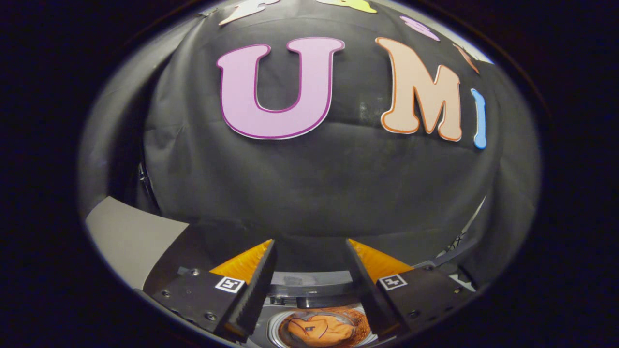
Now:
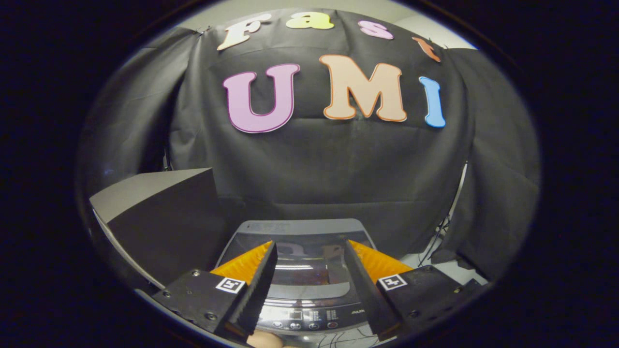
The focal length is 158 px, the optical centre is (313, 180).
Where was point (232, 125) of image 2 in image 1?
[226, 124]
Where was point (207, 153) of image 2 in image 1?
[192, 163]
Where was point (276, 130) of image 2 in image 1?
[299, 138]
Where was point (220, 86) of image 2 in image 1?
[213, 65]
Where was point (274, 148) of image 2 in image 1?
[293, 164]
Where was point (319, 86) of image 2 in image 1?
[373, 79]
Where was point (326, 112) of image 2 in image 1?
[384, 120]
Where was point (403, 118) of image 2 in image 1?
[459, 137]
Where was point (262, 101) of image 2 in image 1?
[276, 89]
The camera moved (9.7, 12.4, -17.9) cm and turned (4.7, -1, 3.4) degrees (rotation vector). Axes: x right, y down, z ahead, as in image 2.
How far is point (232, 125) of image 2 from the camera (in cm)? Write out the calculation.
In image 1: (226, 124)
Lens distortion: too large to triangulate
Depth by eye ≈ 51.7 cm
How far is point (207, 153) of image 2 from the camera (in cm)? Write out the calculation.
In image 1: (192, 163)
Lens distortion: too large to triangulate
Depth by eye ≈ 55.0 cm
